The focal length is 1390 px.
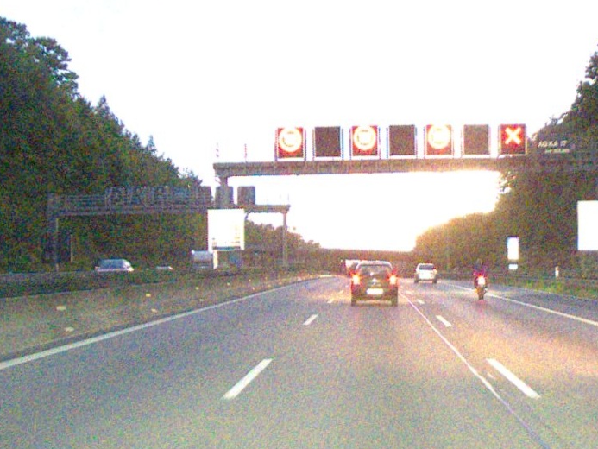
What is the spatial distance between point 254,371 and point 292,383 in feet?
5.75

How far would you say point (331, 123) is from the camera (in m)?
71.7

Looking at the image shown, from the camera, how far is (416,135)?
71.2 meters

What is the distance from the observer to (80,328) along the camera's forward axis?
28377 mm

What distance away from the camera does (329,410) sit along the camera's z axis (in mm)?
14380

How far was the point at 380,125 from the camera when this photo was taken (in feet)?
234

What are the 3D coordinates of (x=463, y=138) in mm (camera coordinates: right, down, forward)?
(8436, -4177, 70965)

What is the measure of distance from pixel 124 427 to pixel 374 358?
31.3ft

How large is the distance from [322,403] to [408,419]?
1.77 metres

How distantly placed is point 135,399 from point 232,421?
2.70 m

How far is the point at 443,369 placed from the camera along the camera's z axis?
19.8 m

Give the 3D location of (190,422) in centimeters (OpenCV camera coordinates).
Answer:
(-103, 180, 1339)

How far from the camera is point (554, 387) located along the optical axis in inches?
671

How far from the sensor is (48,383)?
17770 millimetres

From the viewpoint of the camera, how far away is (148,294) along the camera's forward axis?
124 ft

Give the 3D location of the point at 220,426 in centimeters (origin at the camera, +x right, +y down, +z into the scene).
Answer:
(-71, 178, 1290)
